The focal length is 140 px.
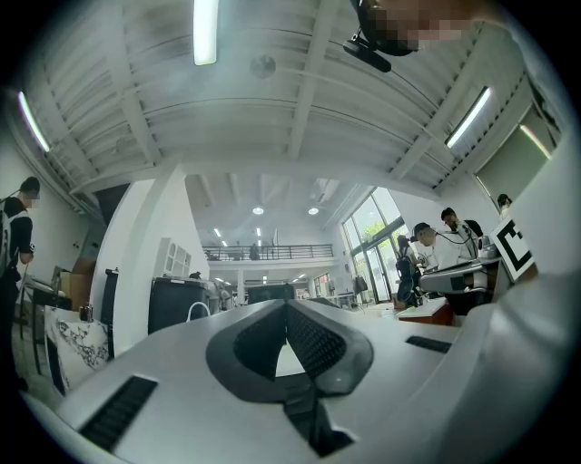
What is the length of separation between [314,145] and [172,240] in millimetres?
2902

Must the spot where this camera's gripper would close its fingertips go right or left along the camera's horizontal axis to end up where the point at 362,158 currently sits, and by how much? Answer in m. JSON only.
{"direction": "right", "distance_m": 1.135}

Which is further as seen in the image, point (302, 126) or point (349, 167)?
point (349, 167)

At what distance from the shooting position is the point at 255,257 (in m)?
6.551

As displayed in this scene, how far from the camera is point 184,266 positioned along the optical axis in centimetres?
257.4

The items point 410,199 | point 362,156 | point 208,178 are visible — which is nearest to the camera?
point 362,156

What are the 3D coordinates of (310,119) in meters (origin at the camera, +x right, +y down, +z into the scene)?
(0.235, -1.316, 1.320)

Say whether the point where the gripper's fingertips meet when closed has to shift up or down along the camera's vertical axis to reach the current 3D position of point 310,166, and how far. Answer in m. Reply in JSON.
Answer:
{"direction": "up", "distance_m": 0.911}

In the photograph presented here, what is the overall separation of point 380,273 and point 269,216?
5982mm

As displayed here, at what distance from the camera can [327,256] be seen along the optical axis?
282.08 inches

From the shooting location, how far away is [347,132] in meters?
1.485

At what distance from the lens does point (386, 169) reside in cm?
206.1

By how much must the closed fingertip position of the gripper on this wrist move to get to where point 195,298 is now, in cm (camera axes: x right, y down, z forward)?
(-91.8, 59.4, 98.7)

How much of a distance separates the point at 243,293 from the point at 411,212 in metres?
7.208

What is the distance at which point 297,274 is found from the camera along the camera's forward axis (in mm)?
7102

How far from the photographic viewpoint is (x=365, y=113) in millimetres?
1231

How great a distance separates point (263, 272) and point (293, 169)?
5.785 metres

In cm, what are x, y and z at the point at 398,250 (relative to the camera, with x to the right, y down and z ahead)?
(389.5, 67.2, 416.9)

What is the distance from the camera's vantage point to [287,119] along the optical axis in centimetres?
131.0

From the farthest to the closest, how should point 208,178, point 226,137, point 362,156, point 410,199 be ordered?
1. point 208,178
2. point 410,199
3. point 362,156
4. point 226,137

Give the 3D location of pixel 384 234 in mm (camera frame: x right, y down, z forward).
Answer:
(3660, 88, 4696)

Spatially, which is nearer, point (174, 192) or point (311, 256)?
point (174, 192)

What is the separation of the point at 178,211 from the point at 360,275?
23.550 feet

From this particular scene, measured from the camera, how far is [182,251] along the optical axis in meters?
2.477

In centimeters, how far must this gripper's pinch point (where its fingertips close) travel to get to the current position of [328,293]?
745.7

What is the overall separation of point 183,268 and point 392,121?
4.536 metres
